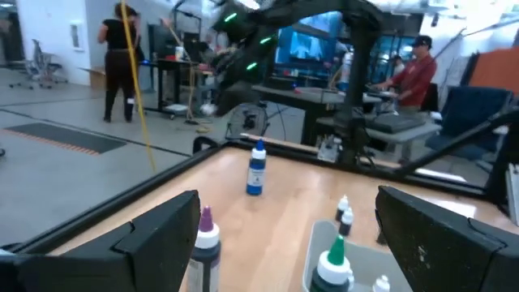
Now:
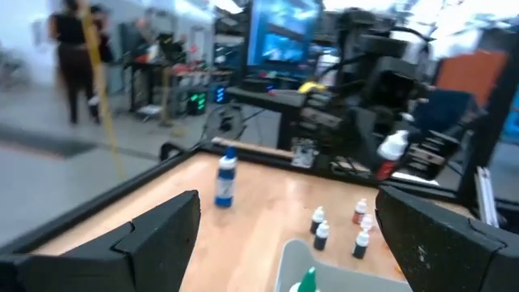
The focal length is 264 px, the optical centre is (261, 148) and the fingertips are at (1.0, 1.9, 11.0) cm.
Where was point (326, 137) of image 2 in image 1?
[350, 134]
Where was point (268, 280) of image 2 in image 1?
[297, 256]
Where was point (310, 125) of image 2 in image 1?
[335, 122]
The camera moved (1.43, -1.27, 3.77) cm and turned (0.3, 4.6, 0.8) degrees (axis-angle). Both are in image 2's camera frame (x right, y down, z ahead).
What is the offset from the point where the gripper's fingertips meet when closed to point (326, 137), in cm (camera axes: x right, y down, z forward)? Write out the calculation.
In image 1: (350, 134)
Lens distortion: small
With the camera's turn undone = (350, 134) rotated by (-0.3, -4.6, -0.8) degrees = (327, 135)
Shift in y = 135 - 137 = -2 px, too small to triangulate
Estimated depth ~ 31.0 cm
Right of the camera = (x - centre x) * depth / focal length = (326 - 261) * 31.0 / 264 = 7.6 cm
Down from the camera = (y - centre y) * depth / focal length = (137 - 148) * 31.0 / 264 = -1.3 cm
From the fingertips = (right, down, depth) - fingertips = (7.6, -1.3, 31.0) - (1.0, 1.9, 11.0) = (6.6, -3.2, 20.0) cm
Between the fingers? no
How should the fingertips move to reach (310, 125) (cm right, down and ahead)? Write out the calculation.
In image 1: (335, 122)
Lens distortion: small
With the camera's turn undone = (335, 122) rotated by (-0.3, -4.6, -0.8) degrees = (312, 123)
Shift in x = 312 - 310 = 2 px, too small to triangulate
Estimated depth ~ 31.9 cm
Right of the camera = (x - centre x) * depth / focal length = (310 - 261) * 31.9 / 264 = 5.9 cm
Down from the camera = (y - centre y) * depth / focal length = (125 - 148) * 31.9 / 264 = -2.8 cm
From the fingertips = (right, down, depth) - fingertips = (5.9, -2.8, 31.9) - (1.0, 1.9, 11.0) = (4.9, -4.7, 20.9) cm
Between the fingers? no
